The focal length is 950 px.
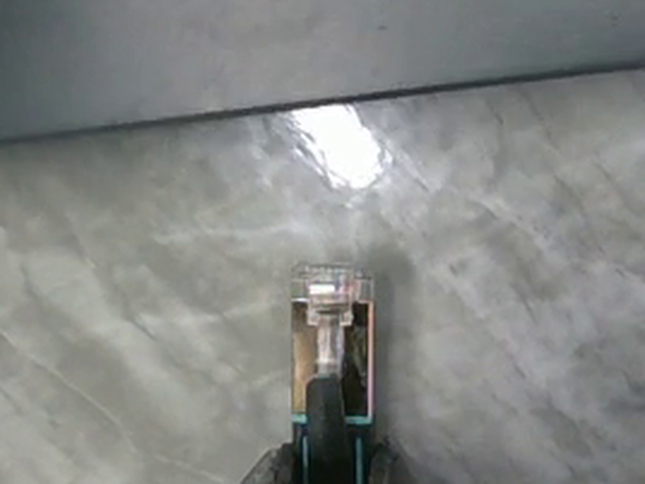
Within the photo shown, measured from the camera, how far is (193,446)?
156 millimetres

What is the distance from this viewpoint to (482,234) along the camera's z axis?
137 mm

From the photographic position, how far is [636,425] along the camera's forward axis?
13.5cm

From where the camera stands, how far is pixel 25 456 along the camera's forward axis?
0.166 m

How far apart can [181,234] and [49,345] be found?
32 mm

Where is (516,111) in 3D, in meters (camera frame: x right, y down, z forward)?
(0.027, -0.018, 0.133)

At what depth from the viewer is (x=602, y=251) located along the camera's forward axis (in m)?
0.133

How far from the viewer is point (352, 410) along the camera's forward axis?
0.139 m

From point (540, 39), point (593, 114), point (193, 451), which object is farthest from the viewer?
point (193, 451)

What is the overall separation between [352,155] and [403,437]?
4.4 centimetres

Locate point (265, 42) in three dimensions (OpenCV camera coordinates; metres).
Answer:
(-0.006, -0.022, 0.110)

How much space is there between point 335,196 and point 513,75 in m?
0.042

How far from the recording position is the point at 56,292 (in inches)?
6.21

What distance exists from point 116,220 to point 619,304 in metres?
0.078

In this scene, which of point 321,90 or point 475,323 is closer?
point 321,90

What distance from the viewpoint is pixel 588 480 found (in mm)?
139

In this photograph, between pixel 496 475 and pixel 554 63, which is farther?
pixel 496 475

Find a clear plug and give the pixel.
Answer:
[333,319]
